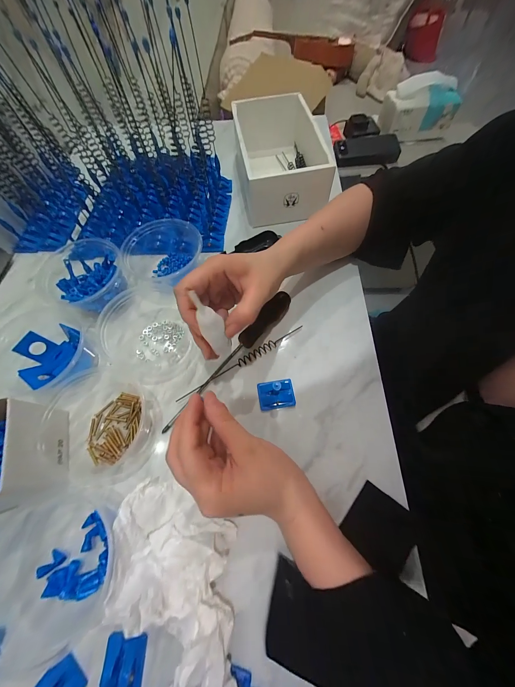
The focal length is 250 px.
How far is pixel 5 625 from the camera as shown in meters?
0.229

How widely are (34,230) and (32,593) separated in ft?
1.689

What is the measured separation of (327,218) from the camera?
0.324 m

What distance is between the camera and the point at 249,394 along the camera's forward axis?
31.6cm

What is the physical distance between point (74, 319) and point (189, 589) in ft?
1.167

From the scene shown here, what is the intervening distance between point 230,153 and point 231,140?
0.060 metres

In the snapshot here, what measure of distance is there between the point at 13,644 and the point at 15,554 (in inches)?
2.75

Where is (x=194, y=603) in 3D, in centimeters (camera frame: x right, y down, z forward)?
(-5.5, 22.8, 21.6)

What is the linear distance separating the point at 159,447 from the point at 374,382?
274mm

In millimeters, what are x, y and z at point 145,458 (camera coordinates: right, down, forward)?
(-131, 134, 288)

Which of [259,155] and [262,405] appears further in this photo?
[259,155]

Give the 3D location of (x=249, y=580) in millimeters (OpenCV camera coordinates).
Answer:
(-7, 228, 238)

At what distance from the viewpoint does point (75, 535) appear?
0.255m

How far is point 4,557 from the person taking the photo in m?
0.253

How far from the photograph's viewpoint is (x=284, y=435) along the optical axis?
11.51 inches

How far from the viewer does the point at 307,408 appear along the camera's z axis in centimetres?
30.4

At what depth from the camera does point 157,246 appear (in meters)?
0.416

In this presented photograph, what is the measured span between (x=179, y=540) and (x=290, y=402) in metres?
0.177

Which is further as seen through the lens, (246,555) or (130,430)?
(130,430)

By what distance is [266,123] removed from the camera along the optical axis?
0.477m

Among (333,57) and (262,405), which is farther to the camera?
(333,57)

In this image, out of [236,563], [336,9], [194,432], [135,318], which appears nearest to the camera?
[194,432]

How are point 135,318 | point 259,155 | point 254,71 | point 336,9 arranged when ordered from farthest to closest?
point 336,9, point 254,71, point 259,155, point 135,318
